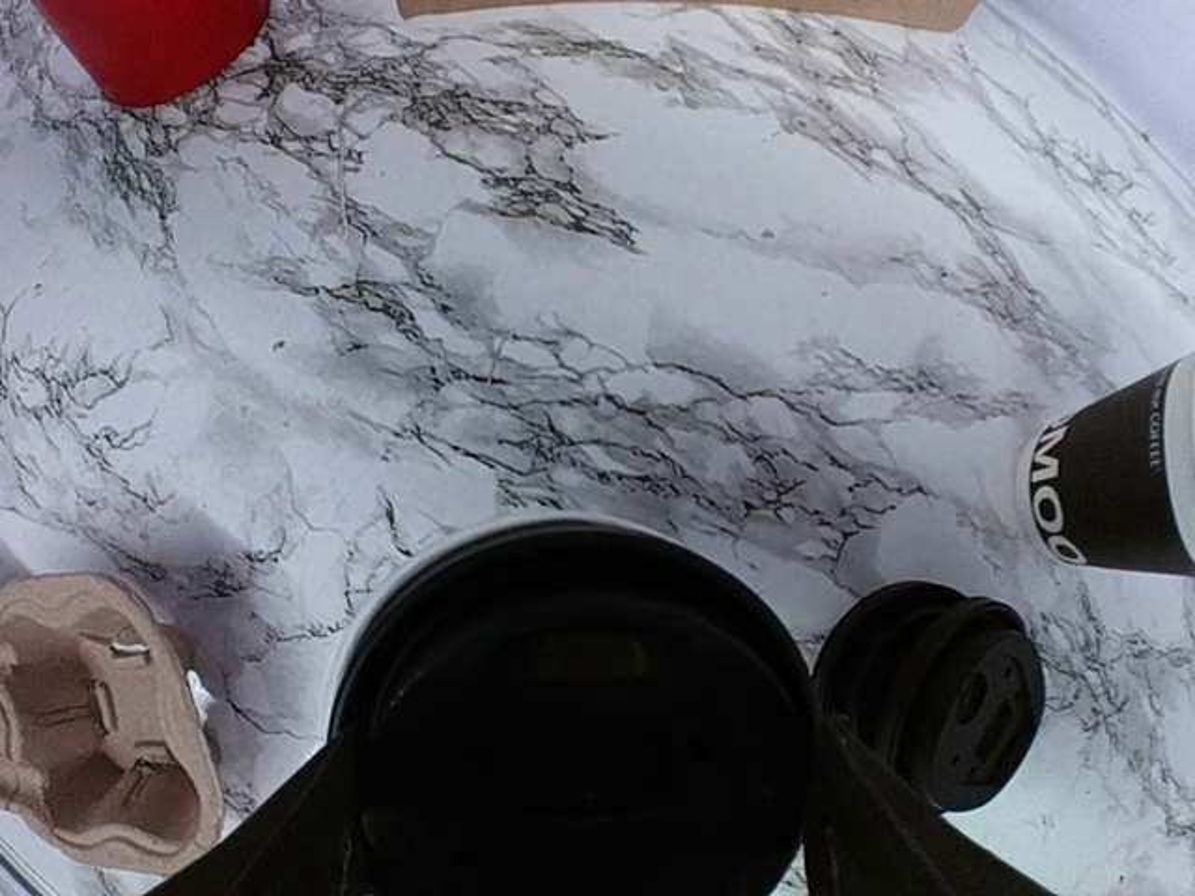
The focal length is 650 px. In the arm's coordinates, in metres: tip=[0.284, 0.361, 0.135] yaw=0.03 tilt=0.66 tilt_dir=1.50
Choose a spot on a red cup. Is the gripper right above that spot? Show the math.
Red cup: pixel (146, 51)
Where the gripper would land: (589, 769)
Offset right in the picture ≈ -0.193 m
Offset up in the picture ≈ 0.251 m
Picture right, in the arm's axes = (cos(yaw), sin(yaw)) = (cos(0.03), sin(0.03)) = (1.000, 0.030)
Picture up, in the arm's axes = (-sin(yaw), cos(yaw)) = (-0.030, 1.000)
Move = offset right × picture right + offset up × picture up = -0.193 × (1.000, 0.030) + 0.251 × (-0.030, 1.000) = (-0.201, 0.245) m
New position = tip + move = (0.284, 0.361) + (-0.201, 0.245) = (0.083, 0.606) m
Distance to move = √((-0.201)² + 0.245²) = 0.317 m
Lined up (within 0.02 m)? 0.317 ≥ 0.02, so no
